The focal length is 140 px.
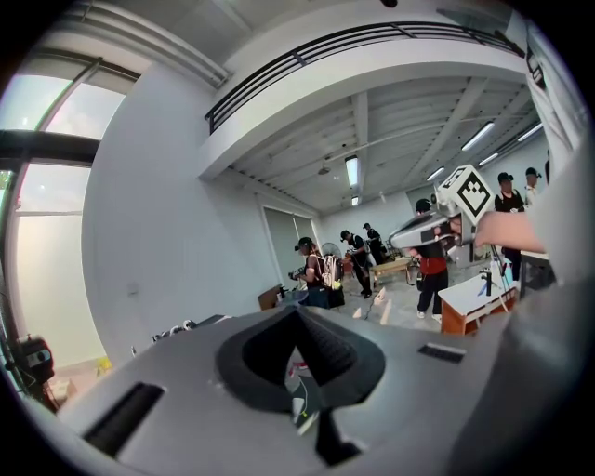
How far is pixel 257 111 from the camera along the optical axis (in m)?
0.99

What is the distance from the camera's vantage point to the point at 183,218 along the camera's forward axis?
3.807 ft

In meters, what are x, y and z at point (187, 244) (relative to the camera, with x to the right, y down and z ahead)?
(-1.032, 0.051, 1.147)

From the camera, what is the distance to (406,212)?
3796 millimetres

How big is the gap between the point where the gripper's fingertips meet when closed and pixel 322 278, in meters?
1.71

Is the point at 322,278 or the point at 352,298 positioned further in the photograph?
the point at 352,298

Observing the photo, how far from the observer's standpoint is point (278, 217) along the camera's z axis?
3.16m

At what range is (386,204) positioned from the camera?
402.8cm

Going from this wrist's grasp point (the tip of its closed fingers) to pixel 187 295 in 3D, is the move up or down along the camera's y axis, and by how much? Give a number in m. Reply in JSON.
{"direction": "down", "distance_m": 0.448}

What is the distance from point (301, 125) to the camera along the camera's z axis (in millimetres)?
1385

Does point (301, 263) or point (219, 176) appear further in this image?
point (301, 263)

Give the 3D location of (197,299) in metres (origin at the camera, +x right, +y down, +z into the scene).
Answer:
(-0.906, 0.567, 1.085)

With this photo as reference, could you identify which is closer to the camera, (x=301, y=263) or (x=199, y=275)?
(x=199, y=275)

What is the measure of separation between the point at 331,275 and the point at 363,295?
1729 mm

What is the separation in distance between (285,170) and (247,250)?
4.889ft

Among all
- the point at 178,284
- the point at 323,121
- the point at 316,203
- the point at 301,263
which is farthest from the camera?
the point at 316,203

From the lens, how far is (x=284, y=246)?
2.97 metres

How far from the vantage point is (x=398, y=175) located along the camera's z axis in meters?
3.33

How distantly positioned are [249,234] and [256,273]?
0.57 m

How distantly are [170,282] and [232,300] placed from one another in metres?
0.70

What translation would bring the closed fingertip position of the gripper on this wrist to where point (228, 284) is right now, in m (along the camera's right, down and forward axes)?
(-0.762, 0.457, 1.338)

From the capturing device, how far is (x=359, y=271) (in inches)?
108.56

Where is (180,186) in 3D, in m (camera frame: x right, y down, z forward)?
(-1.195, -0.547, 1.174)

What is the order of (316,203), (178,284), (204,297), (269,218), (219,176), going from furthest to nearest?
(316,203)
(269,218)
(219,176)
(204,297)
(178,284)

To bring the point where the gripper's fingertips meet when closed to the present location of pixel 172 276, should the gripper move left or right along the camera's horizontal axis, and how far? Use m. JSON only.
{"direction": "left", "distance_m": 1.054}

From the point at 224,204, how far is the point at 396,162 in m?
3.68

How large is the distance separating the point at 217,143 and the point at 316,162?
5.240 feet
